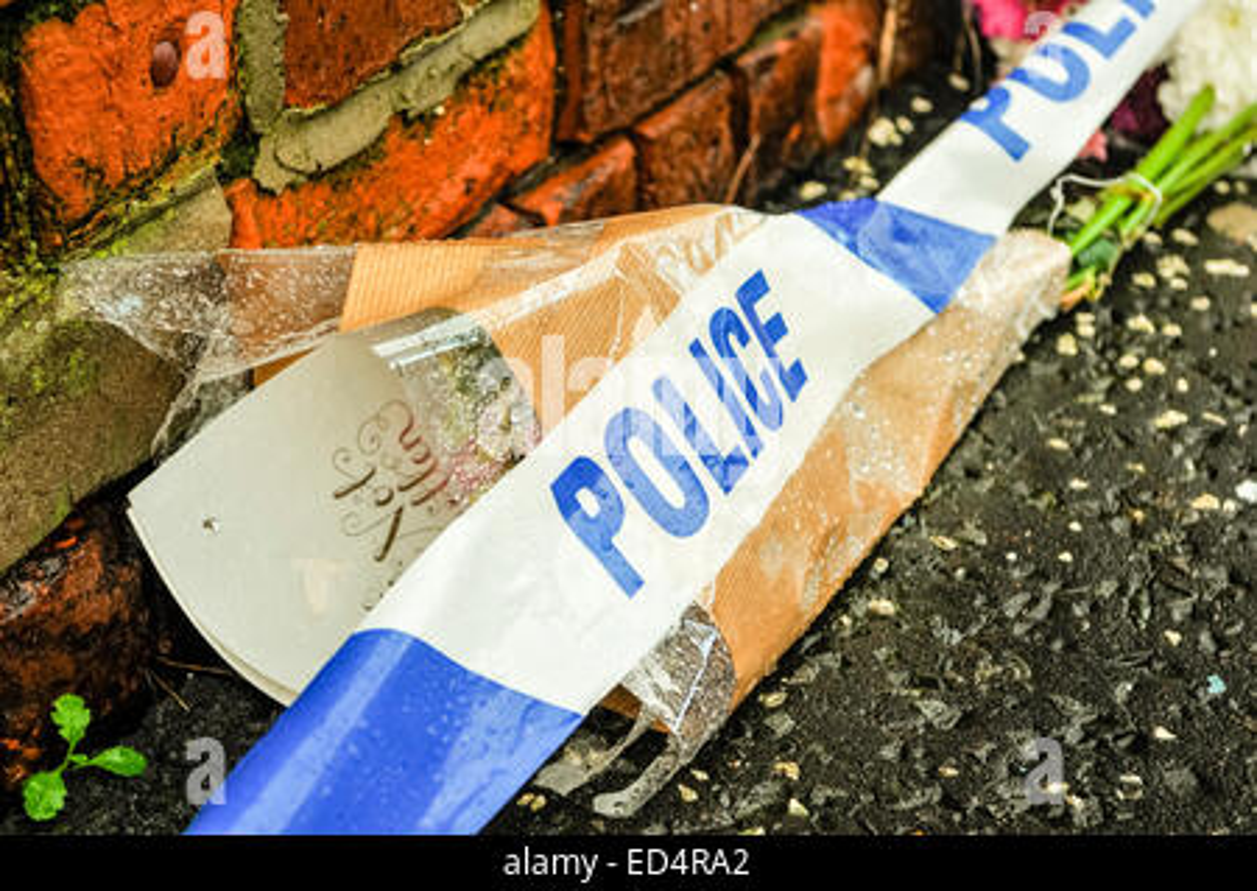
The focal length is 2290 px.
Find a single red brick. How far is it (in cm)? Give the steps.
Position in the image: (420, 163)
Edge pixels: (244, 247), (551, 96)
Apparent size = √((551 − 244)² + (247 − 96)²) = 342 px
Actual size ≈ 14.3 cm
Depth = focal length × actual size / apparent size = 2290 × 14.3 / 342 = 95.8 cm
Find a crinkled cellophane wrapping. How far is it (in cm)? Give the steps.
Position in the image: (601, 333)
Edge pixels: (74, 275), (920, 484)
Apparent size = √((920 − 74)² + (484 − 275)²) = 871 px
Actual size ≈ 33.7 cm
Depth = focal length × actual size / apparent size = 2290 × 33.7 / 871 = 88.6 cm
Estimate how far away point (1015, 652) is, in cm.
93.9
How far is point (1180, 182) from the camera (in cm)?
119.9
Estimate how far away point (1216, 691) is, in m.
0.927
